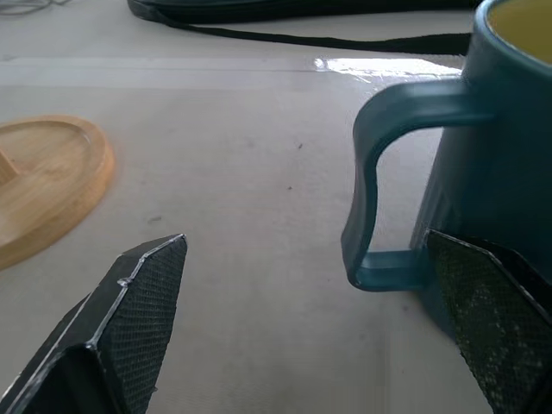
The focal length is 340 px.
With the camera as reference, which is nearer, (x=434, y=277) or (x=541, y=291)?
(x=541, y=291)

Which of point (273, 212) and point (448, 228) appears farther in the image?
point (273, 212)

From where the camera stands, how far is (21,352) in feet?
0.410

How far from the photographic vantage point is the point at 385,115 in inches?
3.13

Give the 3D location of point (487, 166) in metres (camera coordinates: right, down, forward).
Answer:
(0.051, -0.010, 0.080)

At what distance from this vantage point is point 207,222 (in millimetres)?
162

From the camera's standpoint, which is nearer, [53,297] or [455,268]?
[455,268]

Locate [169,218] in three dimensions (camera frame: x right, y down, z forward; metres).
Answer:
(-0.050, 0.006, 0.167)

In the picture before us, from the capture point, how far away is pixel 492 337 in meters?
0.070

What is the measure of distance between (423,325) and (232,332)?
67 millimetres

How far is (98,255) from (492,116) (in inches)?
6.15

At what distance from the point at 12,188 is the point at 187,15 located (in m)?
0.276

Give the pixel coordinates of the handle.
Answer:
[366,185]

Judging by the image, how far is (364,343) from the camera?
114mm

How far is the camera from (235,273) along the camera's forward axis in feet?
0.460

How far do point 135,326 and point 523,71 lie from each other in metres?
0.091

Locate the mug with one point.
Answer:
(496, 172)

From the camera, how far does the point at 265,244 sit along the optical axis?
0.150m

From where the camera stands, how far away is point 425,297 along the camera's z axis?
4.80 inches
